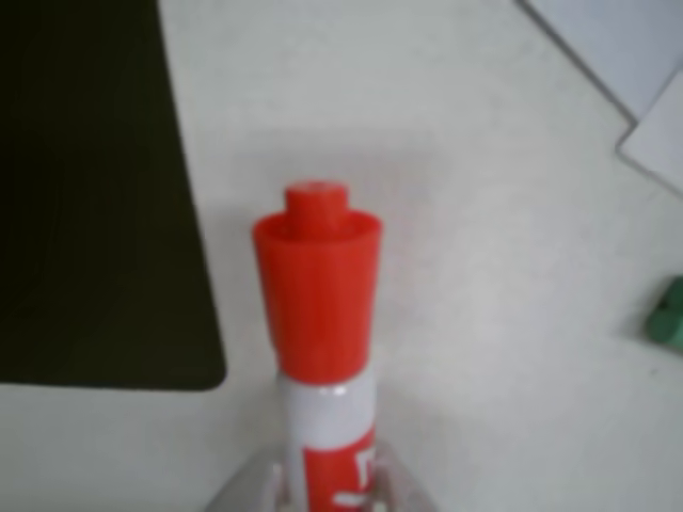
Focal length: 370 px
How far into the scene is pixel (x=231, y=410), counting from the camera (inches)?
It's 5in away.
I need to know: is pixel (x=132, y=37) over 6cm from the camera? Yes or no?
Yes
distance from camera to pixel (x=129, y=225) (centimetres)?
Estimated at 10cm.
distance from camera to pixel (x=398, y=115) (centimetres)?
Pixel (x=398, y=115) sits about 9cm away.
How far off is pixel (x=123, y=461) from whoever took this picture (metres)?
It's roughly 0.14m from the lens.
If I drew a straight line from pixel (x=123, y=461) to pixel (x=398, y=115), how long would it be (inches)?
Estimated: 6in.
